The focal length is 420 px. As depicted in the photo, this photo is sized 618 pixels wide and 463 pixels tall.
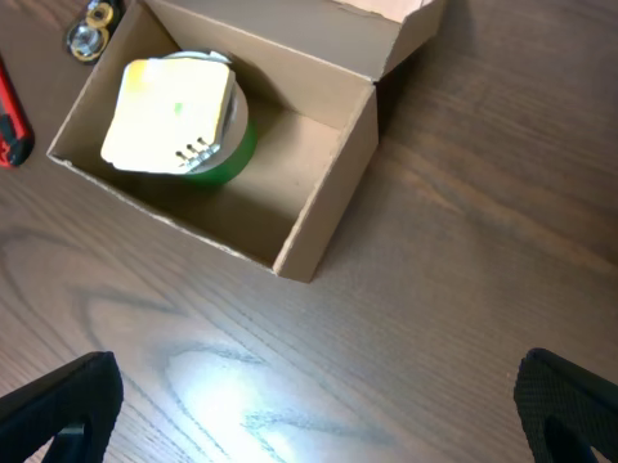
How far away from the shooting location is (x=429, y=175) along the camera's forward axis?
340 mm

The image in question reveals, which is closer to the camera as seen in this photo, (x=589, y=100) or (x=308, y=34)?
(x=308, y=34)

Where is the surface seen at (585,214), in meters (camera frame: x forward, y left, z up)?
(0.313, -0.211, 0.013)

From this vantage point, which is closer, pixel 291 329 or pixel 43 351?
pixel 291 329

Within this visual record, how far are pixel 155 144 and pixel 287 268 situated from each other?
0.119m

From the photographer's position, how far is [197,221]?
0.370 m

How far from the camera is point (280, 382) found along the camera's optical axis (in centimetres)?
33.4

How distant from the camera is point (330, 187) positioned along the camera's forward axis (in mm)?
266

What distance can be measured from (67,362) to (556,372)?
40.2 cm

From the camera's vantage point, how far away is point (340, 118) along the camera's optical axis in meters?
0.335

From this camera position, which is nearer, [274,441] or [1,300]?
[274,441]

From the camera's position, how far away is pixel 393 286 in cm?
33.1

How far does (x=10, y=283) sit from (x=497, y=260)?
0.435 m

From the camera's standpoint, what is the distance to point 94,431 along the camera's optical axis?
87 mm

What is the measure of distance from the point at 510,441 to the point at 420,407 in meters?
0.066

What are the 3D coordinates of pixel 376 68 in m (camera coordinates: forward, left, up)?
(0.258, -0.042, 0.101)

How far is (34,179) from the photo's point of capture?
16.19 inches

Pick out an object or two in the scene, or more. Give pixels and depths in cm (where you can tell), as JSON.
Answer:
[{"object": "red box cutter", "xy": [3, 104], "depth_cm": 42.4}, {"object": "green roll", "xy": [227, 162]}]
